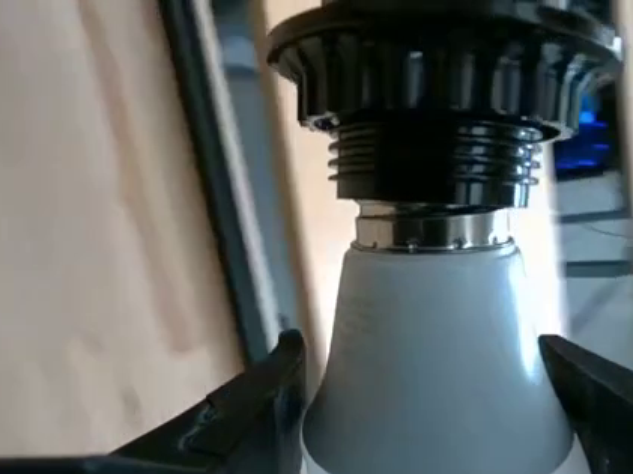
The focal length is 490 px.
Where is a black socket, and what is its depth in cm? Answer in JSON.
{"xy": [445, 83], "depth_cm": 7.0}
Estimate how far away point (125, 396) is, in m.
0.318
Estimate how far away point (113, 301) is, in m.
0.315
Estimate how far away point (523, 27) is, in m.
0.066
